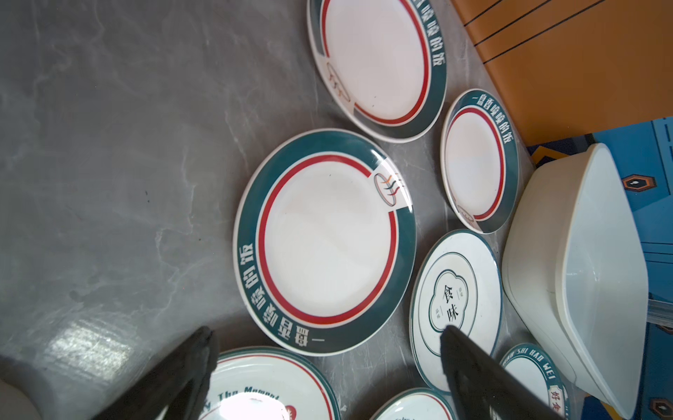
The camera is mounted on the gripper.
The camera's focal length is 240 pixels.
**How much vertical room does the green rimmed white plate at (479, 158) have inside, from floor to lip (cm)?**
2.0

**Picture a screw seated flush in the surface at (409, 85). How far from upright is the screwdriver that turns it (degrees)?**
6

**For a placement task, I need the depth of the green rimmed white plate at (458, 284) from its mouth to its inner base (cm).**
1.9

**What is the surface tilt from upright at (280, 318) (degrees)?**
56

